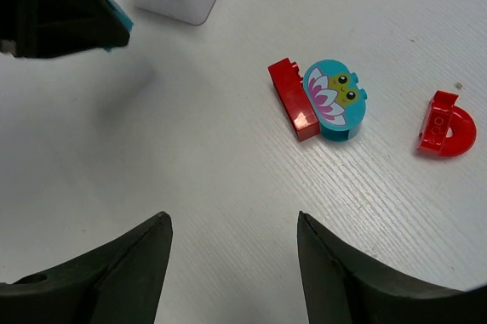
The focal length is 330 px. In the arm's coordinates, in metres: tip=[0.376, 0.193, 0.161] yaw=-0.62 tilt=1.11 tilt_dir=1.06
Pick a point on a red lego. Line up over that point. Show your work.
Red lego: at (284, 71)
Going straight down, the gripper lands at: (277, 237)
Offset right in the image ≈ 0.014 m
Offset up in the image ≈ 0.134 m
Image right, in the arm's axes = (cos(yaw), sin(yaw)) = (cos(-0.62), sin(-0.62)) = (0.814, -0.581)
Image up, in the arm's axes = (-sin(yaw), cos(yaw)) = (0.581, 0.814)
Move = offset right * image right + offset up * image up = 0.014 * (0.814, -0.581) + 0.134 * (0.581, 0.814) = (0.089, 0.101) m
Goal = tip + move = (0.376, 0.193) + (0.089, 0.101) = (0.465, 0.294) m
Distance to move = sqrt(0.089^2 + 0.101^2) = 0.135 m
Lined up before moving (within 0.02 m)? 0.135 >= 0.02, so no
